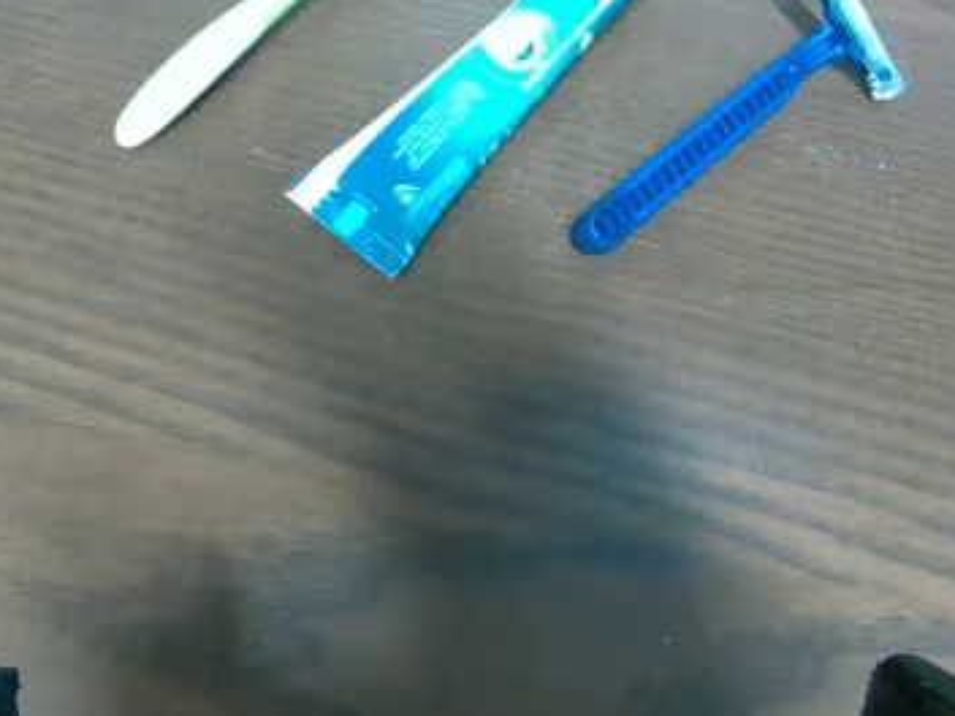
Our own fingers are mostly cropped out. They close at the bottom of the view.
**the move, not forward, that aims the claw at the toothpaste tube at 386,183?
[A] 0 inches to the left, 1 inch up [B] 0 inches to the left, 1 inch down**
A

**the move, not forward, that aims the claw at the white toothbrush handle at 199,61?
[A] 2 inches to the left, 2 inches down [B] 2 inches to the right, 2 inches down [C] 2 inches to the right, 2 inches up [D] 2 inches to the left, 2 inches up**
D

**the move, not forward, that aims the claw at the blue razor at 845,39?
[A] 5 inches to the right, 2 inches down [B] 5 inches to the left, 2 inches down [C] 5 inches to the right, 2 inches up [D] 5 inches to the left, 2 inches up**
C

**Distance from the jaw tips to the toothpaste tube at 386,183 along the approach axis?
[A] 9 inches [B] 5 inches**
B

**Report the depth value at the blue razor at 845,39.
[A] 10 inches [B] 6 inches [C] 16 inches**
A

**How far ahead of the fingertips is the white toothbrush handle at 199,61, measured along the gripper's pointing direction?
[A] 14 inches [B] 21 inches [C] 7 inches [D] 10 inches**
C

